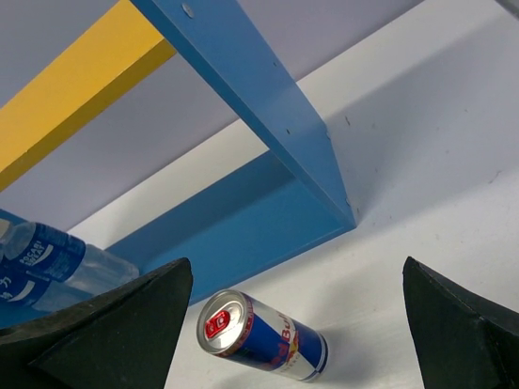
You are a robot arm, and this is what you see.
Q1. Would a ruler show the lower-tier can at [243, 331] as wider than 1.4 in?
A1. yep

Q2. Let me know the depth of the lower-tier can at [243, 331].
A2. 273 mm from the camera.

